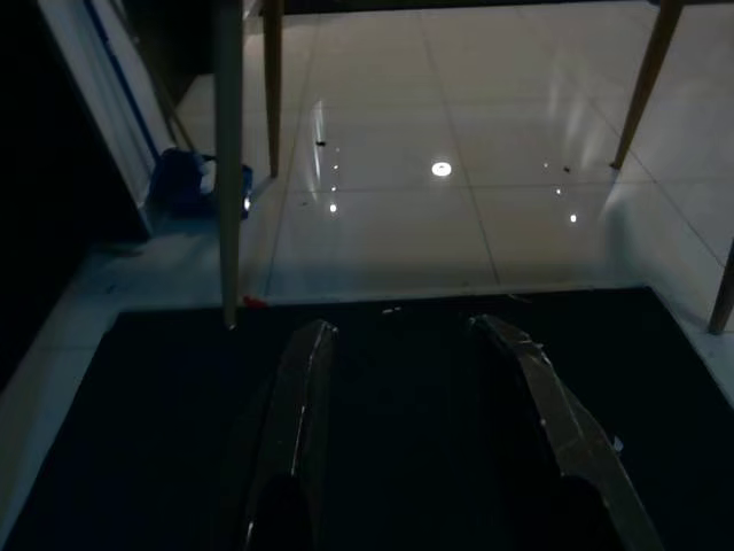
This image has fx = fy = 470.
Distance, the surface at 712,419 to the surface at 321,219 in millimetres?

996

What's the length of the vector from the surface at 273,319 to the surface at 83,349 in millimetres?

420

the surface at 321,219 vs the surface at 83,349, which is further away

surface at 321,219

